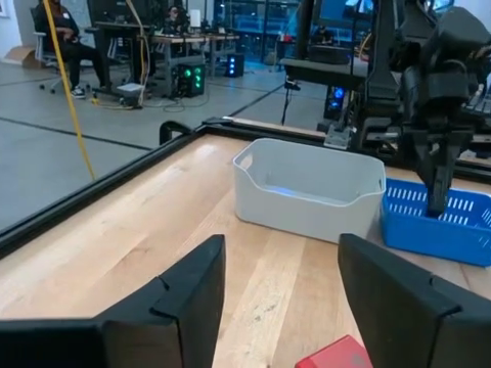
For the fingertips to be even with the red plug block at (351, 352), the arm must advance 4 inches.
To be level with the blue tray at (474, 233), the gripper must still advance 10 inches.
To be aimed dead at the red plug block at (351, 352), I should move in my camera view down.
The side of the gripper that the red plug block at (351, 352) is on is the right.
Compared with the jaws, the blue tray at (474, 233) is off to the right.
